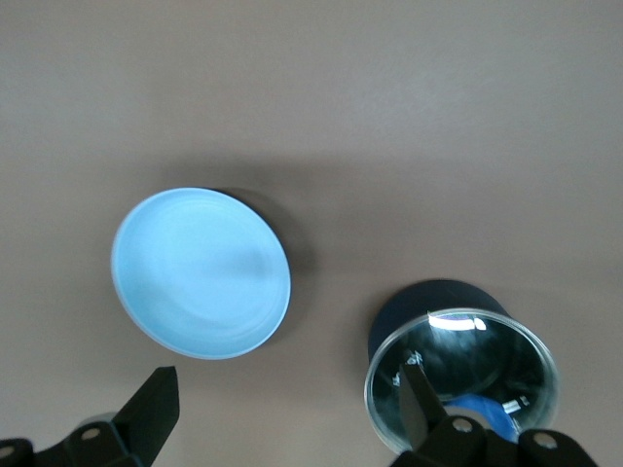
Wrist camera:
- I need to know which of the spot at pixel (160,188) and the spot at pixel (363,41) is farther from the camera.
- The spot at pixel (160,188).
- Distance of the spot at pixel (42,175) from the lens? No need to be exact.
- Approx. 42 cm.
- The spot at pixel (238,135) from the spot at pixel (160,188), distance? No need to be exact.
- Approx. 11 cm.
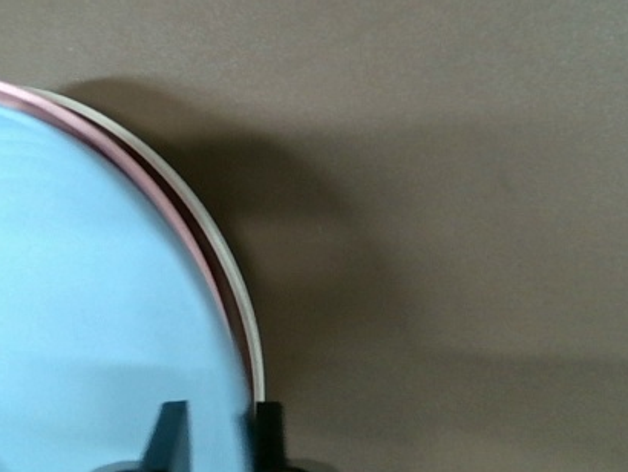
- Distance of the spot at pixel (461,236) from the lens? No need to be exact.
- Approx. 19 cm.
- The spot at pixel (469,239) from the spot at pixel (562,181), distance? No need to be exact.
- Approx. 3 cm.
